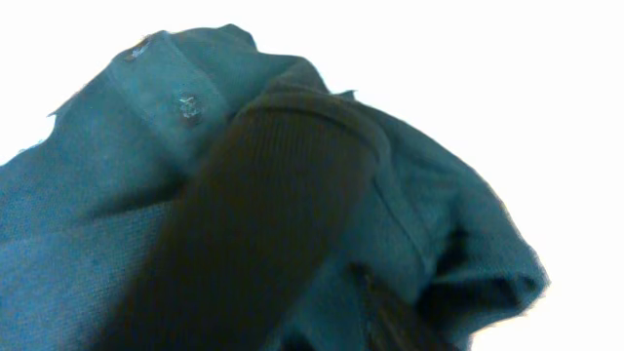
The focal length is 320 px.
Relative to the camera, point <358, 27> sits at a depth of 6.5 in.
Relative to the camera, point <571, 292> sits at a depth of 7.3 in.
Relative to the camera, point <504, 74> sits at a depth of 6.6 in.
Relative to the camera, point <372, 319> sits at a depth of 3.1 in.
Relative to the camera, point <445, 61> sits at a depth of 6.6 in.
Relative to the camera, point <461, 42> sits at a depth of 6.5 in.
